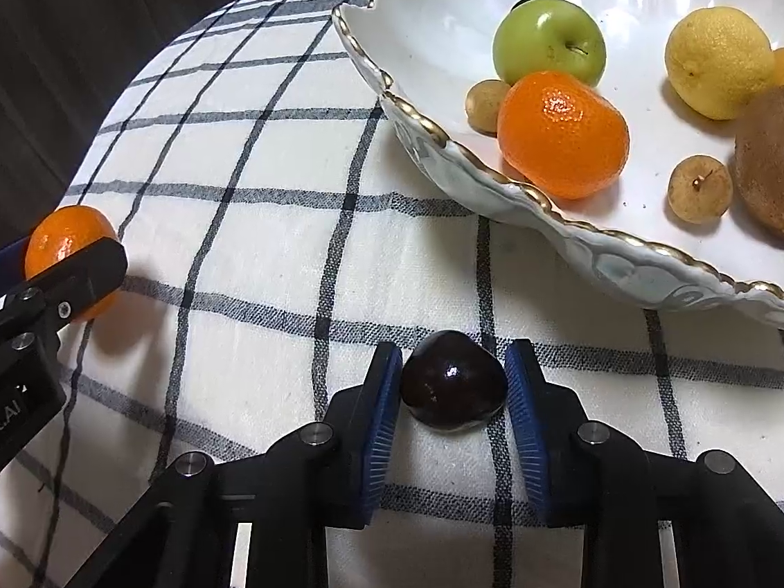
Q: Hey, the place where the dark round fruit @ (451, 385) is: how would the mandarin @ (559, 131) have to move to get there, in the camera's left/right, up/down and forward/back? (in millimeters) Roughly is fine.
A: 34 mm to the left, 73 mm down, 19 mm back
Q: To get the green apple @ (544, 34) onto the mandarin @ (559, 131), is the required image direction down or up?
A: down
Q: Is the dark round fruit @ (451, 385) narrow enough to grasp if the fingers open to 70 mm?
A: yes
